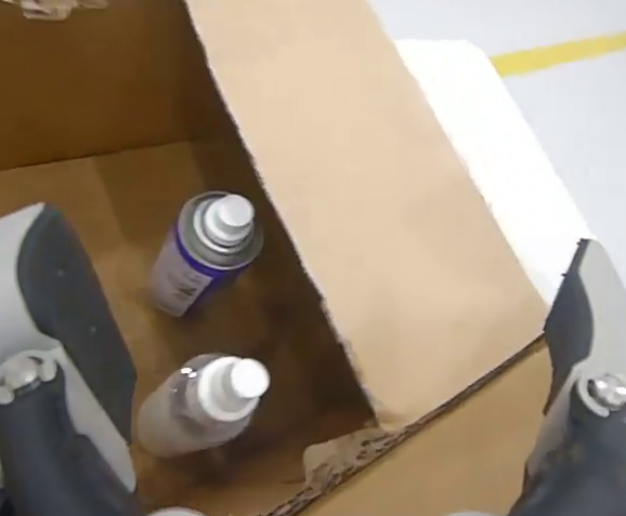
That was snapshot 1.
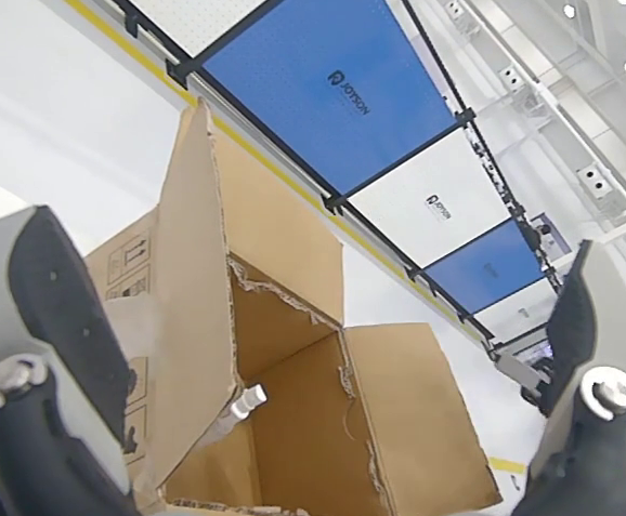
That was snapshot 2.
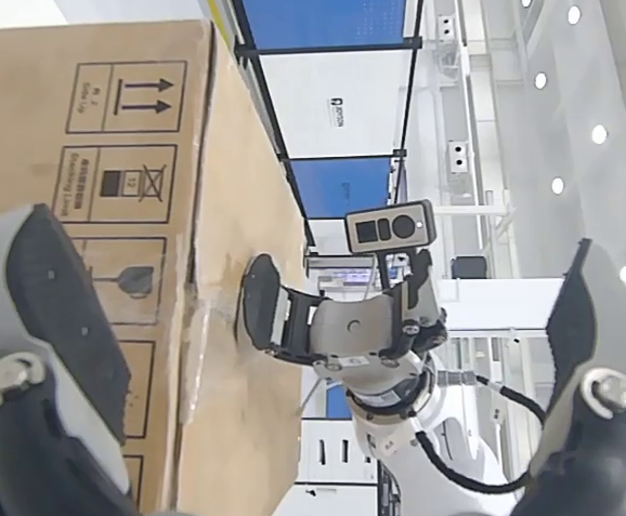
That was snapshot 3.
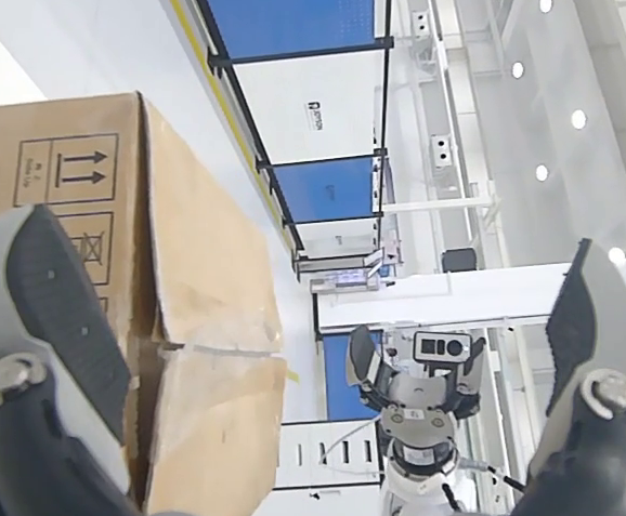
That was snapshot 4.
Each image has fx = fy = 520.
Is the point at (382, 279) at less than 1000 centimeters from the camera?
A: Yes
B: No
A
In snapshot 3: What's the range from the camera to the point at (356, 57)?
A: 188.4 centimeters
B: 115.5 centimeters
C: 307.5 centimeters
C
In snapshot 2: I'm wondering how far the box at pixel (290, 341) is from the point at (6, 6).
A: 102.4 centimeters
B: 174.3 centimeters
B
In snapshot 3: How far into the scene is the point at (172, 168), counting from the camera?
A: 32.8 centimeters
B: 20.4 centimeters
B
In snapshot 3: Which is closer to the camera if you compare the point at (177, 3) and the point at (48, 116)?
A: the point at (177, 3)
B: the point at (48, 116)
B
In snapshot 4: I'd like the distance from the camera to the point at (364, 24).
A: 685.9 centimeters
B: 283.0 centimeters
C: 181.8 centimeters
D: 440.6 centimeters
B
